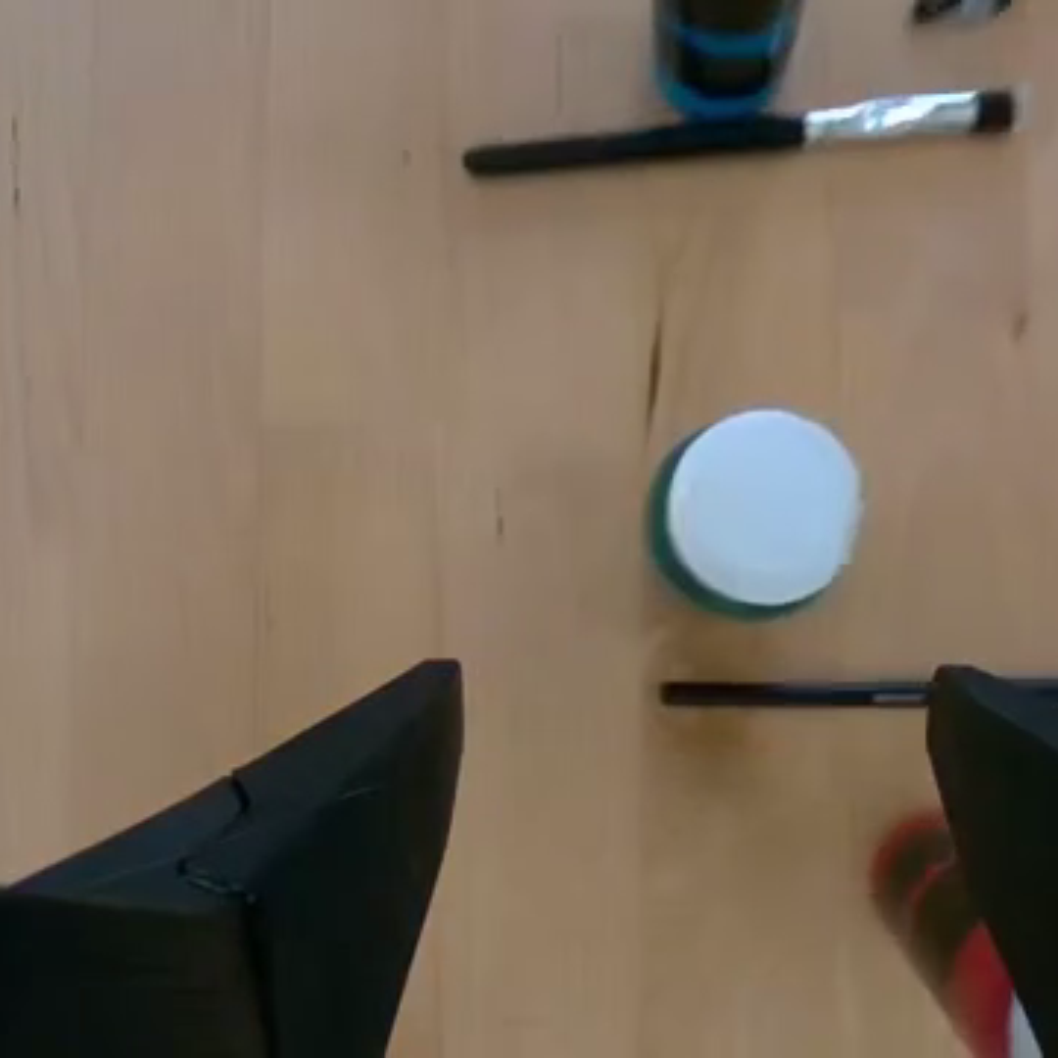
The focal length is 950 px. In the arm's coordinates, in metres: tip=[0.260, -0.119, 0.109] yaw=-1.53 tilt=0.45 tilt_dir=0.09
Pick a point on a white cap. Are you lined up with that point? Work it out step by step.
White cap: pixel (759, 515)
Going straight down, the gripper lands at: (661, 669)
Error right in the image ≈ 0.010 m
Error up in the image ≈ 0.025 m
Image right, in the arm's axes = (cos(yaw), sin(yaw)) = (cos(-1.53), sin(-1.53)) = (0.041, -0.999)
Image up, in the arm's axes = (-sin(yaw), cos(yaw)) = (0.999, 0.041)
Move = error right × image right + error up × image up = 0.010 × (0.041, -0.999) + 0.025 × (0.999, 0.041) = (0.025, -0.009) m
New position = tip + move = (0.260, -0.119) + (0.025, -0.009) = (0.285, -0.128) m
Distance to move = √(0.025² + (-0.009)²) = 0.027 m
Lined up (within 0.02 m)? 0.027 ≥ 0.02, so no
